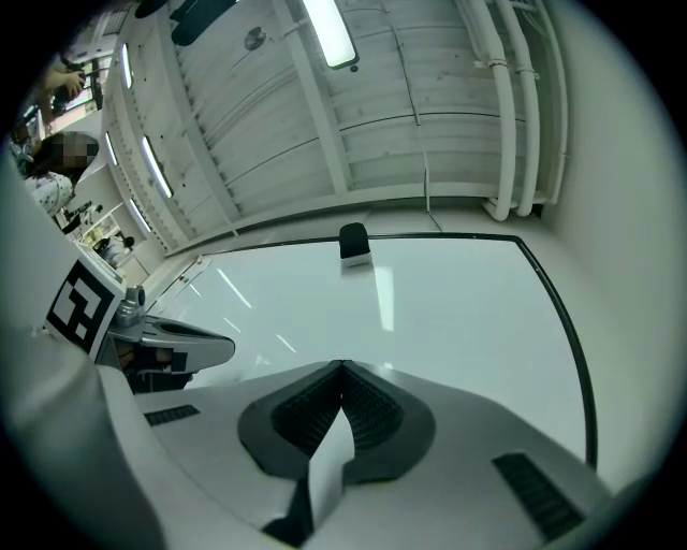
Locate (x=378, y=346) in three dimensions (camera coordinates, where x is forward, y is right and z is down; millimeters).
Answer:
(170, 38, 74)

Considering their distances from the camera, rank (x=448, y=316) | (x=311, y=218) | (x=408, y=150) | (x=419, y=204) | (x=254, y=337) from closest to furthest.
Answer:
(x=448, y=316)
(x=254, y=337)
(x=408, y=150)
(x=419, y=204)
(x=311, y=218)

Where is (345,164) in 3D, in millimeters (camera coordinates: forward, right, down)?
(1147, 9, -918)

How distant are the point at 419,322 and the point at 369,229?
3.258 ft

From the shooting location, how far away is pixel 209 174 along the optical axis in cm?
147.4

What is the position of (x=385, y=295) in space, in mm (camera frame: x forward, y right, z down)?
(220, 58, 23)

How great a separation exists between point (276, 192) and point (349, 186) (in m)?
0.857

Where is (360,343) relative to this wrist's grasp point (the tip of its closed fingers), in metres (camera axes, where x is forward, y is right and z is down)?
(0.072, 0.025, 0.021)

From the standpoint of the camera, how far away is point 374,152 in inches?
42.73

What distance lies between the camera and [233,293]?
13.02 inches

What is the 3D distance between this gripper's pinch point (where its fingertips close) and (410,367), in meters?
0.089

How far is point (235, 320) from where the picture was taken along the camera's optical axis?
262 mm

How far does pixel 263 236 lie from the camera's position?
1.614m

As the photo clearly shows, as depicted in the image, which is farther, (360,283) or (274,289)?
(274,289)

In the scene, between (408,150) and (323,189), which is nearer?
(408,150)

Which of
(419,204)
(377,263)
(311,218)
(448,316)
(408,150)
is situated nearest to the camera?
(448,316)

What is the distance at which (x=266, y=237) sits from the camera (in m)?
1.538

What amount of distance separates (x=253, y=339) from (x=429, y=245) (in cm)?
33.7

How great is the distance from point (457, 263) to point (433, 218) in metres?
0.996

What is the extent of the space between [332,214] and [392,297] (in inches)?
56.14

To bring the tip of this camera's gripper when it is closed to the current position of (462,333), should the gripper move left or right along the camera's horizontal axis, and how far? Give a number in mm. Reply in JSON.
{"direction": "right", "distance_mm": 136}

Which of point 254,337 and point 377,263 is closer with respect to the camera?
point 254,337

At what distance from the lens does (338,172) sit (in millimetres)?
1111

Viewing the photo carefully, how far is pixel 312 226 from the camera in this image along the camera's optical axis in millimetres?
1413

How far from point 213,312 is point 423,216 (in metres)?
1.279

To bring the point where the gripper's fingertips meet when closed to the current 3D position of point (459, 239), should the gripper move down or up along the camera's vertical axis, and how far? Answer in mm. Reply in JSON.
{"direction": "up", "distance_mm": 130}

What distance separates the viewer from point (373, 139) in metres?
1.016
